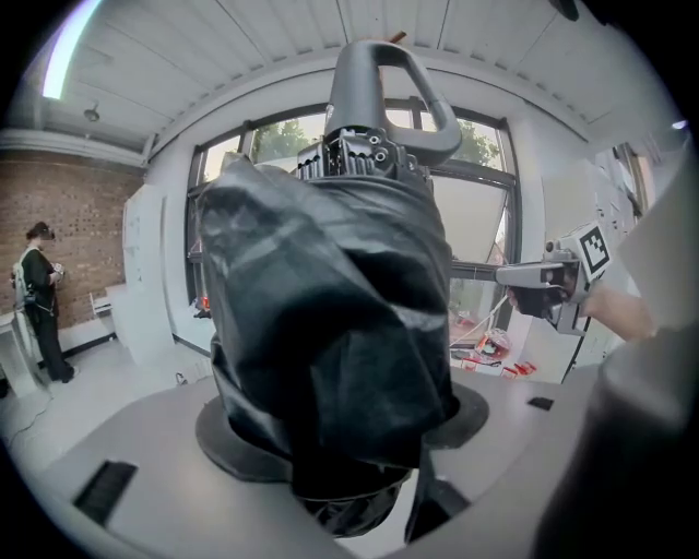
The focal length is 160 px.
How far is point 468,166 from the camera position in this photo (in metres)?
0.982

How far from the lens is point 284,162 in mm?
1294

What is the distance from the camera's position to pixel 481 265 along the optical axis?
111.7 cm

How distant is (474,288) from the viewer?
1.282 m

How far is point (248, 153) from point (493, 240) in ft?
8.437

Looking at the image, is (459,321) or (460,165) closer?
(460,165)

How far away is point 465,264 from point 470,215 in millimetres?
444

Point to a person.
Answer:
(38, 294)

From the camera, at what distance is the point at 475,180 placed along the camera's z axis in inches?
40.85

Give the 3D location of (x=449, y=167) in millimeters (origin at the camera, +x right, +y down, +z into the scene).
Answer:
(794, -875, 1012)

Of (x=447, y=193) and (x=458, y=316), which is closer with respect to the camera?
(x=447, y=193)

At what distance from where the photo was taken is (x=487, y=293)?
4.207ft

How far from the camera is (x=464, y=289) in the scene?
4.254 ft

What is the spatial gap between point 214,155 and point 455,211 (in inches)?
108.30

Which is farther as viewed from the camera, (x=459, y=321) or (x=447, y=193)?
(x=459, y=321)

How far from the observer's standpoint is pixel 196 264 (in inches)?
66.14

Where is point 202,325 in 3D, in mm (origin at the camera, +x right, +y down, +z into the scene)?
(-1604, 511, 1450)

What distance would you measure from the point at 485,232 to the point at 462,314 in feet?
2.639
